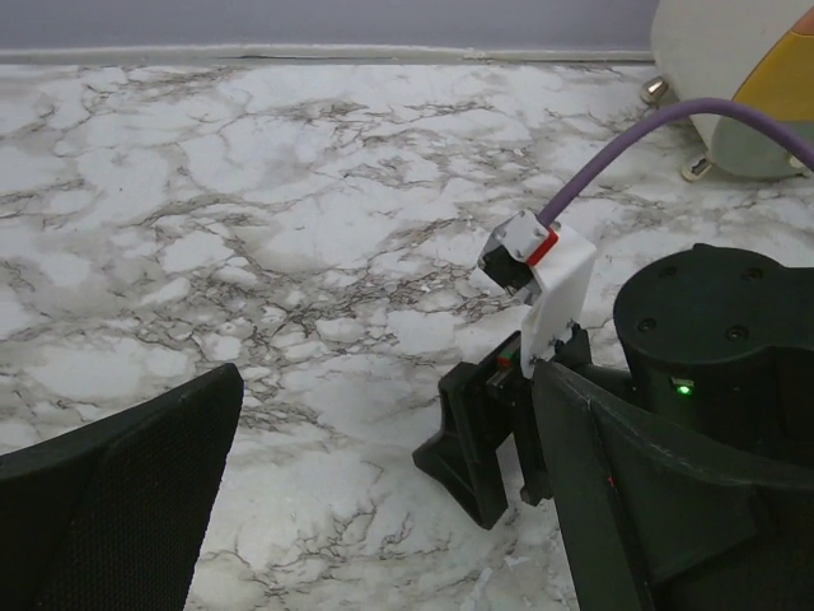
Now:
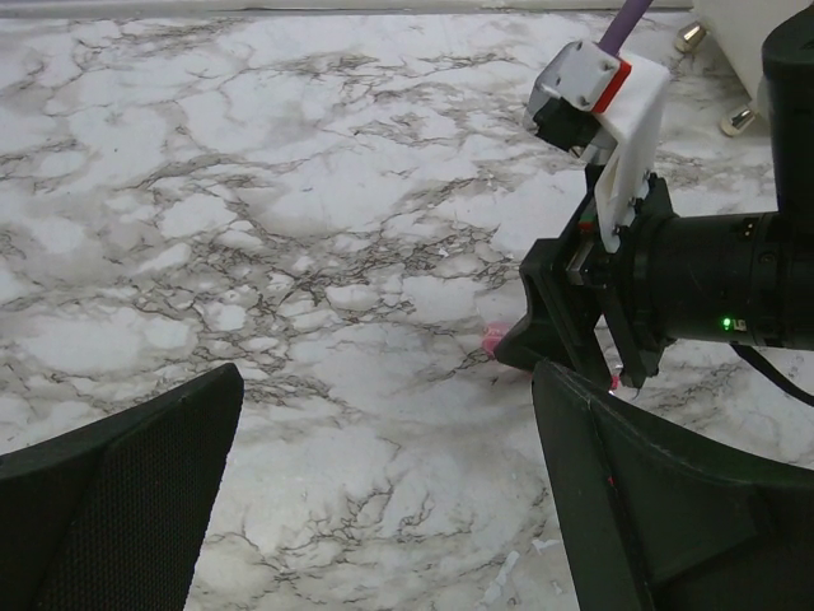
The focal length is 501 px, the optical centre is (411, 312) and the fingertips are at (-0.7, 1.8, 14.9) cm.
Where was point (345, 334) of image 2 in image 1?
[333, 364]
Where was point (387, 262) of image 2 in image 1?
[373, 297]
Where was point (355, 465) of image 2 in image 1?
[341, 487]
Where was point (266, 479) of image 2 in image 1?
[258, 500]
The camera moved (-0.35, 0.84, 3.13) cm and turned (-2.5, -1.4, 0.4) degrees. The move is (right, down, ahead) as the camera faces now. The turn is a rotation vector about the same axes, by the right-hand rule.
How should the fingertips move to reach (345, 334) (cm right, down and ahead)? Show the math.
Same point in image 1: (333, 364)
Lens distortion: small
Corrected for the turn = (333, 364) rotated by (2.5, 1.4, -0.4) degrees = (346, 342)
Parallax in y = 342 - 334 = 8 px, too small to triangulate
Estimated depth ≈ 36.8 cm
Right of the camera = (x - centre x) × depth / focal length = (345 - 411) × 36.8 / 501 = -4.8 cm
Down from the camera = (y - centre y) × depth / focal length = (334 - 312) × 36.8 / 501 = 1.6 cm
From the fingertips = (right, down, depth) - fingertips = (-4.8, 1.6, 36.8) - (-0.7, 1.8, 14.9) = (-4.1, -0.2, 21.9) cm
Between the fingers? no
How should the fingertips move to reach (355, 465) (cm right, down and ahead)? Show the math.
Same point in image 1: (341, 487)
Lens distortion: small
Corrected for the turn = (341, 487) rotated by (2.5, 1.4, -0.4) degrees = (355, 463)
Parallax in y = 463 - 465 = -2 px, too small to triangulate
Estimated depth ≈ 32.8 cm
Right of the camera = (x - centre x) × depth / focal length = (355 - 411) × 32.8 / 501 = -3.7 cm
Down from the camera = (y - centre y) × depth / focal length = (465 - 312) × 32.8 / 501 = 10.0 cm
From the fingertips = (right, down, depth) - fingertips = (-3.7, 10.0, 32.8) - (-0.7, 1.8, 14.9) = (-3.0, 8.2, 17.9) cm
Between the fingers? no
